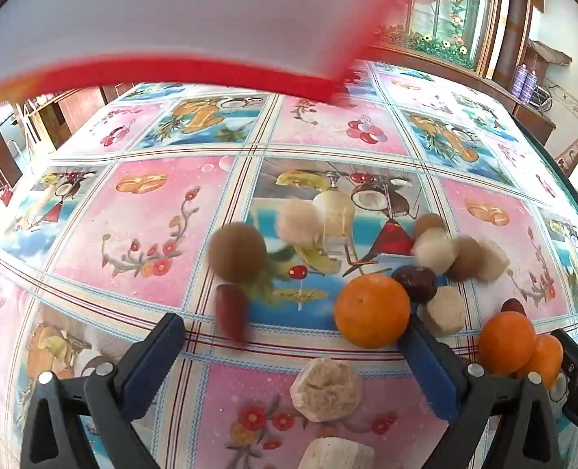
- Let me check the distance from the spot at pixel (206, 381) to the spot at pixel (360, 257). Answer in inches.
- 4.0 inches
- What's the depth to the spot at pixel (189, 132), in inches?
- 8.8 inches
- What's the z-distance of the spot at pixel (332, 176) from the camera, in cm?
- 17.5 centimeters
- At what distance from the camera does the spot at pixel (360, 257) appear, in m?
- 0.134 meters
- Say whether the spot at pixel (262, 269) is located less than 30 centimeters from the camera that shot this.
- yes
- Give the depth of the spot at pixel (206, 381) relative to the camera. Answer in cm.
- 9.3 centimeters
